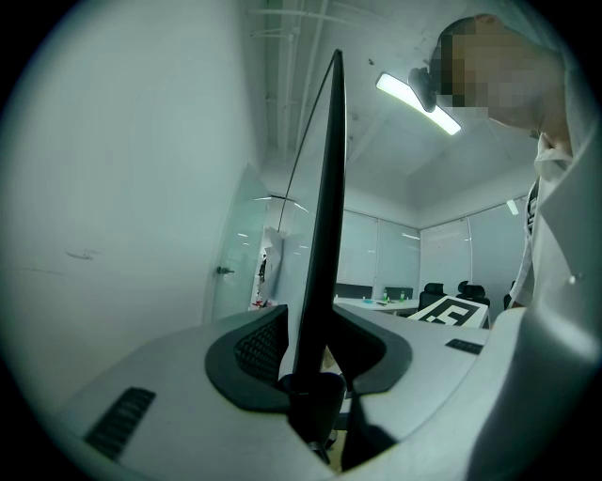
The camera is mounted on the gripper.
Q: Are the camera and the spot at (340, 274) separated by more than 3.4 meters?
A: no
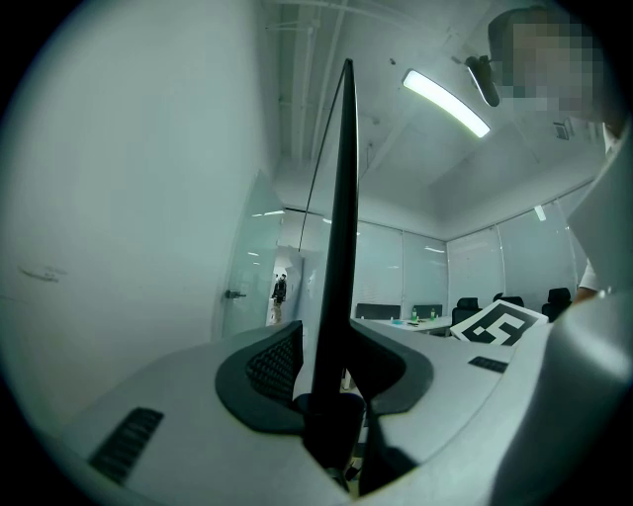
Q: Are the camera and the spot at (383, 309) separated by more than 1.1 meters?
A: yes
